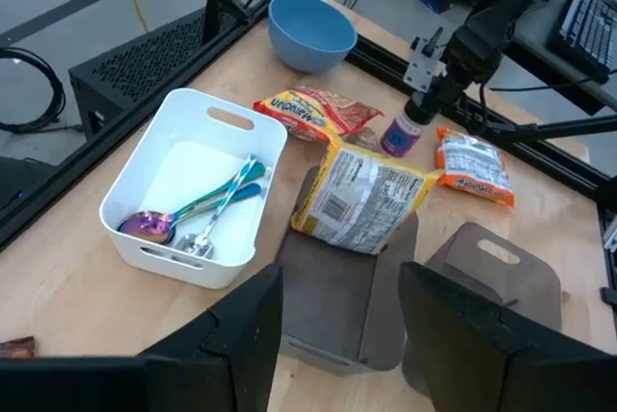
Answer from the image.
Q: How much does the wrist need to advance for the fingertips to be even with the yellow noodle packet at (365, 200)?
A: Roughly 27.6 centimeters.
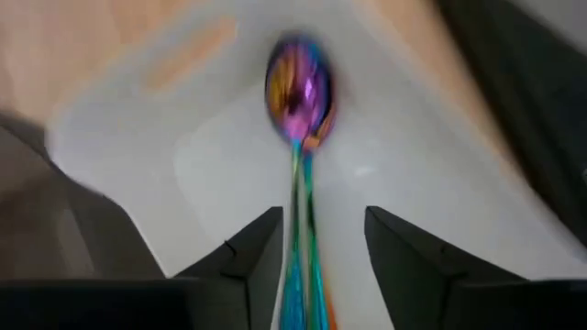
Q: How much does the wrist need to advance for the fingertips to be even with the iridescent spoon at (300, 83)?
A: Roughly 7.0 centimeters.
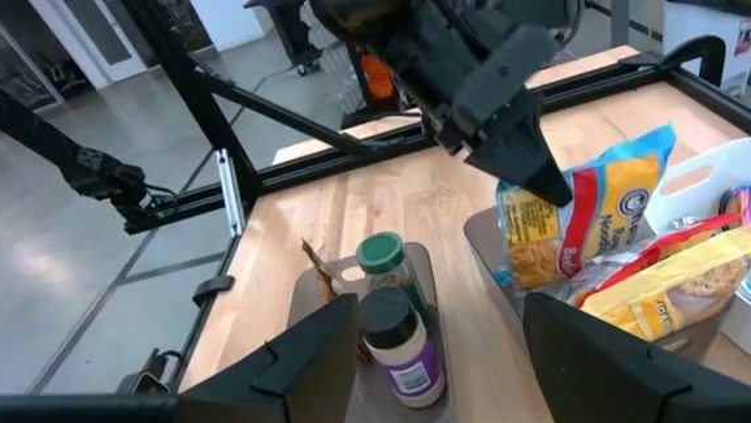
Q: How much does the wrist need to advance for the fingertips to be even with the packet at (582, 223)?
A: Roughly 18.3 centimeters.
